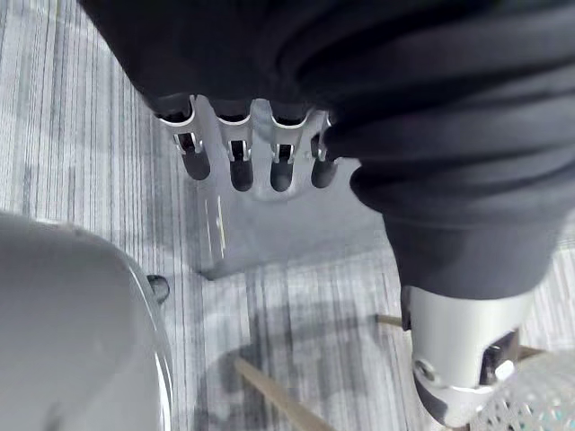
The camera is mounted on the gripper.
The distance from the camera to the spot at pixel (136, 160) is 57.7 centimeters.
The spot at pixel (467, 197) lies at roughly 6.0 centimeters from the camera.
The camera's distance to the spot at pixel (359, 142) comes out to 6.2 centimeters.
The spot at pixel (291, 113) and the spot at pixel (467, 197) sit about 7.5 centimeters from each other.
The direct distance between the spot at pixel (136, 160) and the spot at pixel (406, 403) works out to 88.5 centimeters.
Between the spot at pixel (372, 402) and the spot at pixel (229, 389), the one that comes first in depth is the spot at pixel (229, 389).
